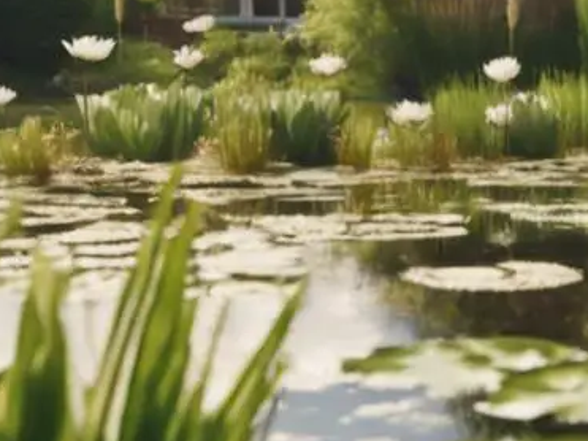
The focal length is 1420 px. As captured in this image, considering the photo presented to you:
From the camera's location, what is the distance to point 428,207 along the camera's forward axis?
6478mm

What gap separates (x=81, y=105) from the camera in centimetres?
1002

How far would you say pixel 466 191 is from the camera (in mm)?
7250

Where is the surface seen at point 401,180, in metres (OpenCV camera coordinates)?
(0.61, -0.23, 8.03)

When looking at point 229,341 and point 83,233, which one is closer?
point 229,341

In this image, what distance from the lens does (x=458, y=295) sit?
13.4 ft

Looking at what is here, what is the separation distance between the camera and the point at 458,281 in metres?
4.23

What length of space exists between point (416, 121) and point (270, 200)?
268 cm

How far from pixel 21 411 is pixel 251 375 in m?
0.22

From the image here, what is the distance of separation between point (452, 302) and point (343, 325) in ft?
1.46

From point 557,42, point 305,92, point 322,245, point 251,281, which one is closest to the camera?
point 251,281

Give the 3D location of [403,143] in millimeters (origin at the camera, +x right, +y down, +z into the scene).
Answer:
(670, -472, 8704)

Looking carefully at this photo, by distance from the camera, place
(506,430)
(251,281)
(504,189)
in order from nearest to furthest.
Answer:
1. (506,430)
2. (251,281)
3. (504,189)

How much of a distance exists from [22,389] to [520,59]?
16.6m

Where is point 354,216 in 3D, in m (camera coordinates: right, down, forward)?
(0.26, -0.02, 6.04)

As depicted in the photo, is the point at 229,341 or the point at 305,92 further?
the point at 305,92

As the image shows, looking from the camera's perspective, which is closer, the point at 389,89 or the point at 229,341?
the point at 229,341

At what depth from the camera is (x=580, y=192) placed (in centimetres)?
699

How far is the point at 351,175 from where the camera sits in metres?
8.24

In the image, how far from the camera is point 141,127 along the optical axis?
9.40 meters

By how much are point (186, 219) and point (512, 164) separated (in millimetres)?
7655

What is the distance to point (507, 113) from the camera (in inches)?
367

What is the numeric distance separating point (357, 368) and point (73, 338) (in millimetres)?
866
